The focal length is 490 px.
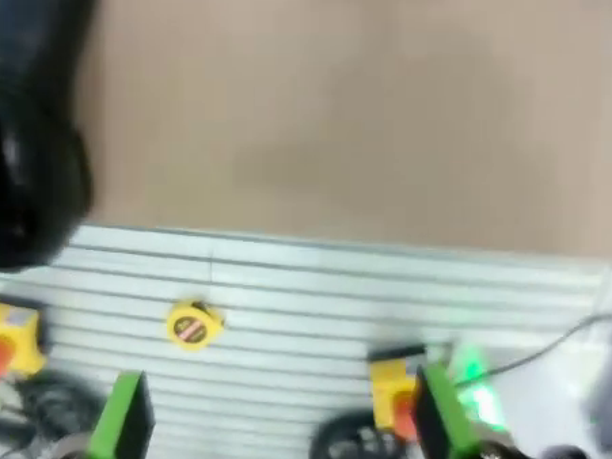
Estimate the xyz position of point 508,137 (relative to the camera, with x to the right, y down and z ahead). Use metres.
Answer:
(0.146, -0.066, 0.331)

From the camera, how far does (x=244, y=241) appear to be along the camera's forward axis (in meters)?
0.52

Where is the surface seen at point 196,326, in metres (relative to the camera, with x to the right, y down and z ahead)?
(-0.125, 0.111, 0.545)

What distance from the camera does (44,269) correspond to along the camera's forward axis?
539 millimetres

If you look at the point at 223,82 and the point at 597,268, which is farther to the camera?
the point at 597,268

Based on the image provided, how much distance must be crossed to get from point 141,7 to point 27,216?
153 millimetres

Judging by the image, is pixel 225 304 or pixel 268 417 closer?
pixel 225 304

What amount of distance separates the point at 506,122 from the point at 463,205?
6.9 cm

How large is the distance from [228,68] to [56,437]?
61.9 centimetres

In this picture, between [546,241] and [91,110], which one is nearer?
[91,110]

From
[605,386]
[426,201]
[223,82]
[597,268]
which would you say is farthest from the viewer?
[605,386]

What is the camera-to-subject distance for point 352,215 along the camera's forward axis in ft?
1.17

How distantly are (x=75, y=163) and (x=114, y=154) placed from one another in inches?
1.59

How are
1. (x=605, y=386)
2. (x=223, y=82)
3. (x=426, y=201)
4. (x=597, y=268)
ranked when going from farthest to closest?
(x=605, y=386) > (x=597, y=268) > (x=426, y=201) > (x=223, y=82)

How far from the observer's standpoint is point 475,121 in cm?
32.6

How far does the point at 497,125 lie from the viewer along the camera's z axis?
327 millimetres

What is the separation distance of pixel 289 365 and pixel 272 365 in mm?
22

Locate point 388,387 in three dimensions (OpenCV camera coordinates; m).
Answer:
(0.096, 0.179, 0.537)

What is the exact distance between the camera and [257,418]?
2.103 feet

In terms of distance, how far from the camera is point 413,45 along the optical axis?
0.30 meters

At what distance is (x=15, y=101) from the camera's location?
233mm

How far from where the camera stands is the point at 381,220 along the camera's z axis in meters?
0.36

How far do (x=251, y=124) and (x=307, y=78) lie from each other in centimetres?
4.9
